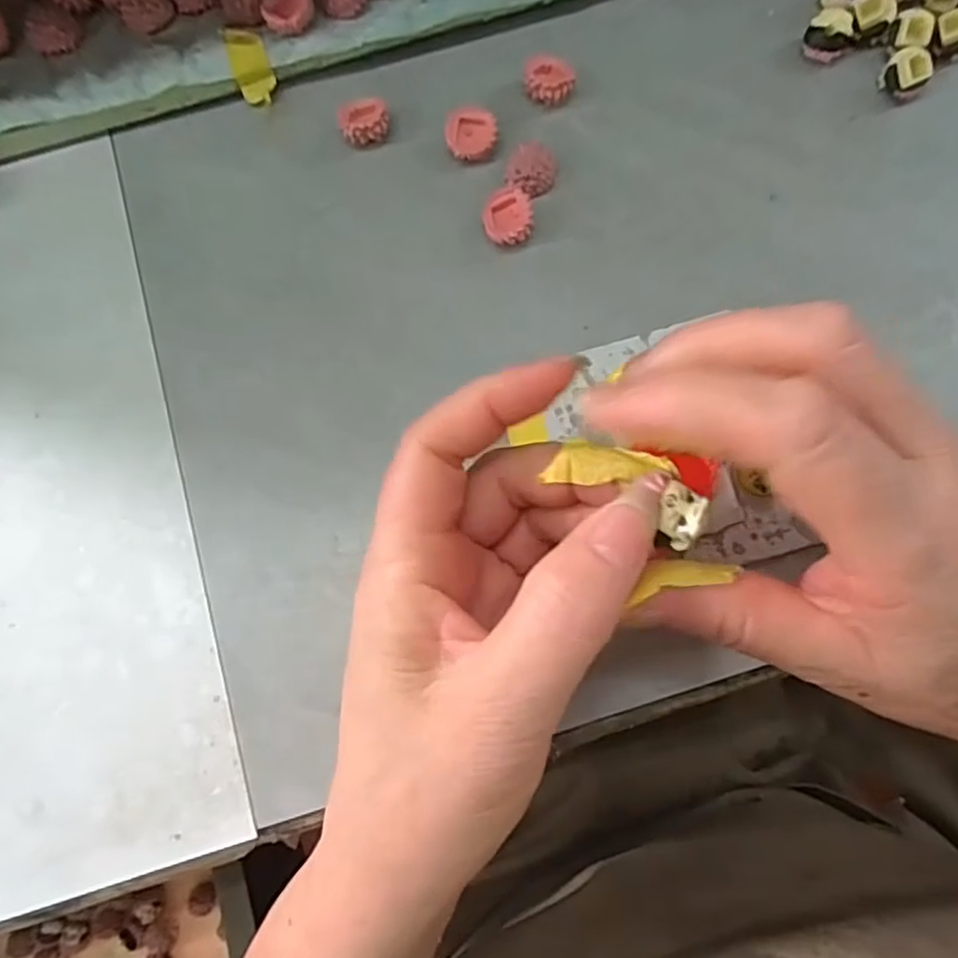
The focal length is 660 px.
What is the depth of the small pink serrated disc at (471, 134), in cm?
26.1
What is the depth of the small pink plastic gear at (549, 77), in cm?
26.2
